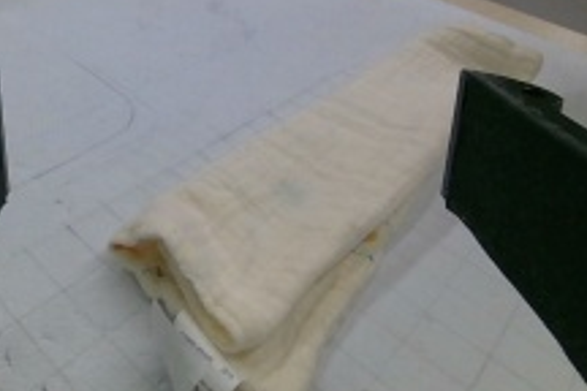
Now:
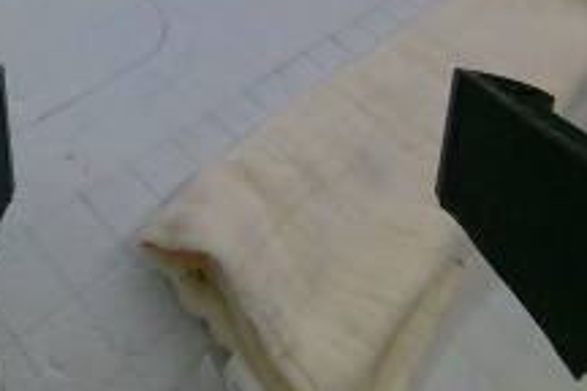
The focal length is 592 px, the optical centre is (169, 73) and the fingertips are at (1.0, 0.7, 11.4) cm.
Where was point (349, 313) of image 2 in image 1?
[270, 282]
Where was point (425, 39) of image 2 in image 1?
[338, 103]
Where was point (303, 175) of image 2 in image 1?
[236, 196]
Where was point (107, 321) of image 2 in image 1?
[87, 307]
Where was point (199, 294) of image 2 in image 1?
[157, 283]
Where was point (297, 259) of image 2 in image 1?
[232, 253]
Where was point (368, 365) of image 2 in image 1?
[284, 314]
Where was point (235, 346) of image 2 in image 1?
[181, 307]
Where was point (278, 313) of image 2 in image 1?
[210, 276]
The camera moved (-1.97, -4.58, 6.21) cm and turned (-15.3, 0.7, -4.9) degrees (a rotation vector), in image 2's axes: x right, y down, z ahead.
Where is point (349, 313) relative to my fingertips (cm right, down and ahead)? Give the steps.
Same point in image 1: (270, 282)
Lens distortion: small
Corrected for the turn = (270, 282) rotated by (15.3, -0.7, 4.9) degrees = (246, 123)
Disparity in y = 123 − 313 = -190 px
Pixels from centre = 123 − 73 = 50 px
Depth = (focal length × move down − pixels from centre × move ahead) ÷ disparity = (592 × (-4.58) − 50 × 6.21) ÷ (-190) = (-2711.36 − 310.5) ÷ (-190) = -3021.86 ÷ (-190) = 15.9 cm
Right of the camera = (x − centre x) × depth ÷ focal length = (349 − 169) × 15.9 ÷ 592 = 4.8 cm
Down from the camera = (y − centre y) × depth ÷ focal length = (313 − 73) × 15.9 ÷ 592 = 6.4 cm
Offset = (right, down, depth) − fingertips = (4.8, 6.4, 15.9) − (1.0, 0.7, 11.4) = (3.8, 5.7, 4.5) cm
Between the fingers? no
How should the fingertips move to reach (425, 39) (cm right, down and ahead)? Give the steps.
Same point in image 1: (338, 103)
Lens distortion: small
Corrected for the turn = (338, 103) rotated by (15.3, -0.7, 4.9) degrees = (337, -42)
Disparity in x = 337 − 425 = -88 px
Pixels from centre = 337 − 169 = 168 px
Depth = (focal length × move right − pixels from centre × move ahead) ÷ disparity = (592 × (-1.97) − 168 × 6.21) ÷ (-88) = (-1166.24 − 1043.28) ÷ (-88) = -2209.52 ÷ (-88) = 25.1 cm
Right of the camera = (x − centre x) × depth ÷ focal length = (425 − 169) × 25.1 ÷ 592 = 10.9 cm
Down from the camera = (y − centre y) × depth ÷ focal length = (39 − 73) × 25.1 ÷ 592 = -1.4 cm
Offset = (right, down, depth) − fingertips = (10.9, -1.4, 25.1) − (1.0, 0.7, 11.4) = (9.9, -2.1, 13.7) cm
Between the fingers? no
